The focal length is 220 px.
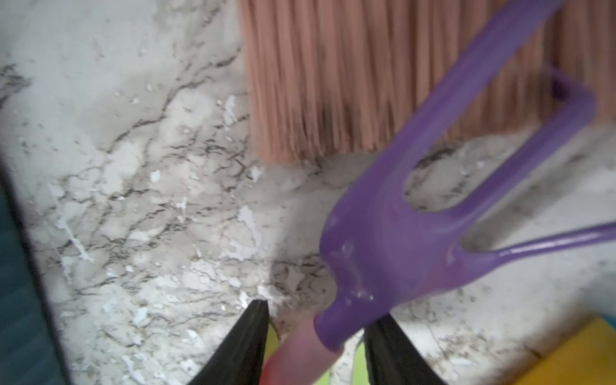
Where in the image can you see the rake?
(417,216)

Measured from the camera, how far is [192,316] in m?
0.12

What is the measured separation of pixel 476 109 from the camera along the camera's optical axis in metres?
0.07

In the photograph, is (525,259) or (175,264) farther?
(175,264)

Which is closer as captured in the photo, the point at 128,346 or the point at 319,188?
the point at 319,188

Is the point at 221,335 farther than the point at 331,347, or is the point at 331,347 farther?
the point at 221,335

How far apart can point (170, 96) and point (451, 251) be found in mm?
125

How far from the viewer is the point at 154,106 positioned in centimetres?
9.2

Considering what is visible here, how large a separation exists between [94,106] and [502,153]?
167 millimetres

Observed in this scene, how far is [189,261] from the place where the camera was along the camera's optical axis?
4.29 inches

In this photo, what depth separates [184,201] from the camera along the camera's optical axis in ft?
0.33

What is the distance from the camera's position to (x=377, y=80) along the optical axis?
0.07m

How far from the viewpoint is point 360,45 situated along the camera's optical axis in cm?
6.6

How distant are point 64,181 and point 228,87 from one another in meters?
0.10

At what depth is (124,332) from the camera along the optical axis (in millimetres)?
130

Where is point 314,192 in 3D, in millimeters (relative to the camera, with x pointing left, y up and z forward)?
(-2, 0, 89)

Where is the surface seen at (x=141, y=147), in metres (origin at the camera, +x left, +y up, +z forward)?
(0.077, 0.019, 0.098)

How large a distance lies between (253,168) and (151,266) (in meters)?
0.08
